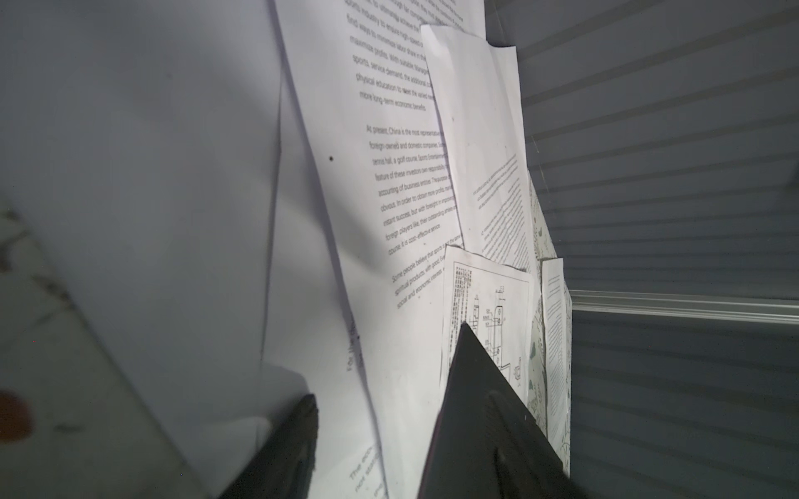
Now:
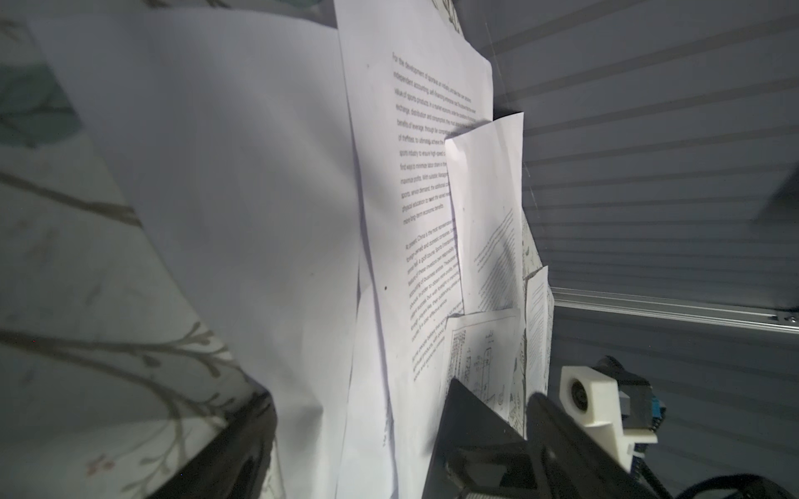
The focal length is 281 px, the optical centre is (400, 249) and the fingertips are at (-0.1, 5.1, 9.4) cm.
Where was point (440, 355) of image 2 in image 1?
[437, 288]
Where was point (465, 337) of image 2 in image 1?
[471, 279]
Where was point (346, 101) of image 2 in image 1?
out of view
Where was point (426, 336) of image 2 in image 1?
[414, 259]
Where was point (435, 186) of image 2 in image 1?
[411, 79]
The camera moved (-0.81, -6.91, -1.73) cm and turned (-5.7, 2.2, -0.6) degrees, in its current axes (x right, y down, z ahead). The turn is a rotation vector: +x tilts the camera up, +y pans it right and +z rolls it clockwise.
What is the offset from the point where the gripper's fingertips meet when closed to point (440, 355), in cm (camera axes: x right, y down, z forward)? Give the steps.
Same point in image 1: (437, 288)
Lens distortion: small
Without the rotation = (437, 288) rotated by (5.7, -2.2, 0.6) degrees = (426, 260)
Disparity in y = 260 − 355 = -95 px
Pixels from centre = 260 − 249 = 11 px
Depth = (focal length × move down − pixels from centre × move ahead) ÷ disparity = (281 × (-6.91) − 11 × (-1.73)) ÷ (-95) = (-1941.71 − (-19.03)) ÷ (-95) = -1922.68 ÷ (-95) = 20.2 cm
Right of the camera ≈ 2.9 cm
Down from the camera ≈ 7.1 cm
Offset = (right, down, depth) − fingertips = (2.9, 7.1, 20.2) − (-0.1, 5.1, 9.4) = (3.0, 2.0, 10.8) cm
Between the fingers? no
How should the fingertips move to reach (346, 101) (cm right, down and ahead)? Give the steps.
Same point in image 1: out of view, so can't triangulate
Depth by eye ≈ 11.9 cm
Right of the camera ≈ -2.3 cm
Down from the camera ≈ -5.9 cm
Offset = (right, down, depth) − fingertips = (-2.3, -5.9, 11.9) − (-0.1, 5.1, 9.4) = (-2.2, -11.0, 2.5) cm
Between the fingers? no
